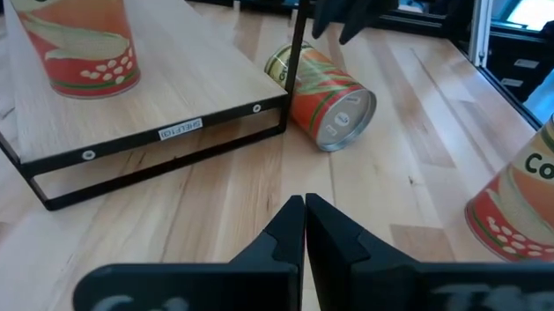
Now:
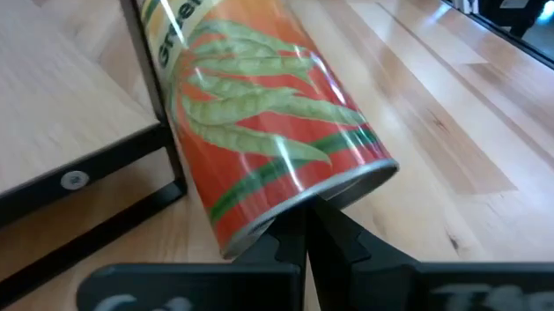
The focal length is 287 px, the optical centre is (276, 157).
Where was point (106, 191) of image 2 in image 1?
[244, 125]
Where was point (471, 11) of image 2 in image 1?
[480, 65]
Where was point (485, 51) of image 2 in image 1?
[477, 94]
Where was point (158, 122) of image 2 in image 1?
[287, 93]
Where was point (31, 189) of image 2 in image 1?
[243, 108]
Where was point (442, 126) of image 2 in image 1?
[427, 131]
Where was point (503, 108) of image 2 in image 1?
[470, 129]
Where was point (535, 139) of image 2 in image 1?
[481, 148]
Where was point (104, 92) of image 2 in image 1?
[260, 77]
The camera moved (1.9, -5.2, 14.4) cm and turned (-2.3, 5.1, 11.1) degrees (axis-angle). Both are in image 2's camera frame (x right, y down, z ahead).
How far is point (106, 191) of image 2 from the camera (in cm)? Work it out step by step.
Match in image 1: (244, 125)
Lens distortion: small
Corrected for the turn = (244, 125) rotated by (2.3, -5.1, -11.1) degrees = (211, 122)
Disparity in x = 211 - 106 = 105 px
Pixels from centre = 211 - 276 = -65 px
Depth = (focal length · move right - pixels from centre · move ahead) / disparity = (287 · 1.9 - (-65) · 14.4) / 105 = (545.3 - (-936)) / 105 = 1481.3 / 105 = 14.1 cm
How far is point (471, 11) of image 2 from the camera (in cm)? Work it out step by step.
Match in image 1: (480, 65)
Lens distortion: small
Corrected for the turn = (480, 65) rotated by (2.3, -5.1, -11.1) degrees = (425, 24)
Disparity in x = 425 - 471 = -46 px
Pixels from centre = 425 - 276 = 149 px
Depth = (focal length · move right - pixels from centre · move ahead) / disparity = (287 · 1.9 - 149 · 14.4) / (-46) = (545.3 - 2145.6) / (-46) = -1600.3 / (-46) = 34.8 cm
